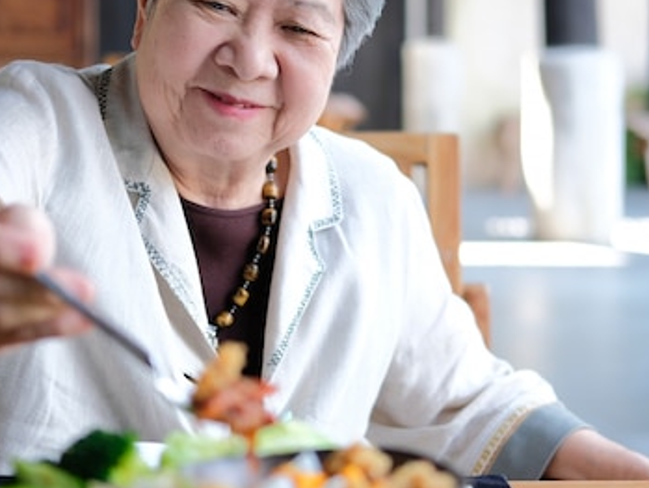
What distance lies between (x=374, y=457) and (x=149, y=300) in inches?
22.3

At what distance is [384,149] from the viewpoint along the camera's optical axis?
2170mm

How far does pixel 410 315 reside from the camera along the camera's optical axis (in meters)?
1.74

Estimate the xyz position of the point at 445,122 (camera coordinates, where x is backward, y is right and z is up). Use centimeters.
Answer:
(-1224, 105, 105)

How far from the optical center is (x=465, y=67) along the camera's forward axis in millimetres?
13997

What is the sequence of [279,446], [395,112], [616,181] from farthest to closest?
1. [395,112]
2. [616,181]
3. [279,446]

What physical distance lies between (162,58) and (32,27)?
7632 mm

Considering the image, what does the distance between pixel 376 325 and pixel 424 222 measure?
0.19 meters

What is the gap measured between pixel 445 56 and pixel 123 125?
1068cm

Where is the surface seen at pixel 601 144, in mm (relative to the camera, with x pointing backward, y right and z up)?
(-8826, 1728, 621)

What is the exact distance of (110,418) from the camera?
1.54 meters

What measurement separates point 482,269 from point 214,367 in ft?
21.7

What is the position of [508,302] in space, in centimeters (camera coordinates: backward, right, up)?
(-643, 84, -27)

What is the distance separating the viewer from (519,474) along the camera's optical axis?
160 cm

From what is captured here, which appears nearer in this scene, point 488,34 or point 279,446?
point 279,446

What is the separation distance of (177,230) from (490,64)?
1260 cm

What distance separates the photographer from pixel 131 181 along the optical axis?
5.23 ft

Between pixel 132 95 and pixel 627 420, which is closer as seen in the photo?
pixel 132 95

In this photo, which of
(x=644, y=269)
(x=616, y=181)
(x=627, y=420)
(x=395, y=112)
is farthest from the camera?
(x=395, y=112)

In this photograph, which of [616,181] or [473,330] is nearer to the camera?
[473,330]

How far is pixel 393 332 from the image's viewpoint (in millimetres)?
1701

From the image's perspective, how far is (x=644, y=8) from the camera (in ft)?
45.3

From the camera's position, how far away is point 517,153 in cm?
1321
